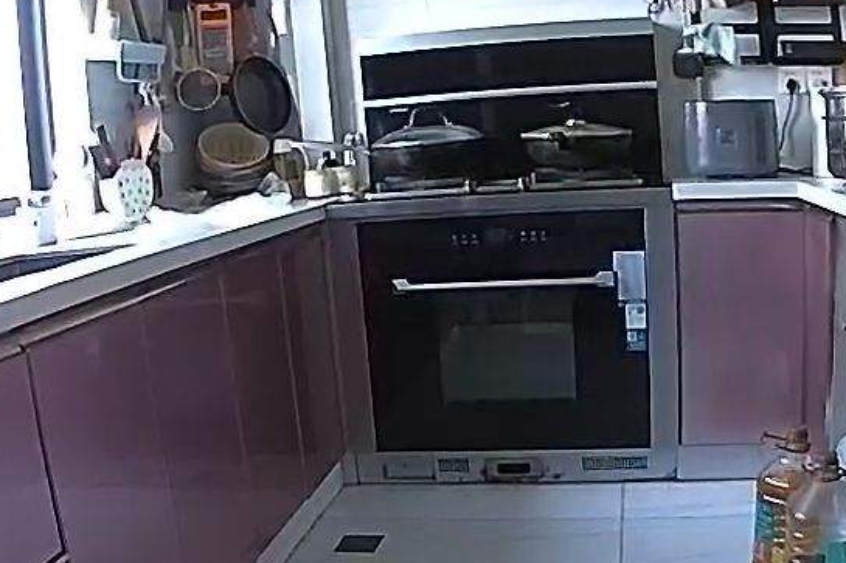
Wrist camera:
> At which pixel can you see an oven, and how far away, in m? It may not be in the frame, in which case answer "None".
(497, 331), 2.48 m
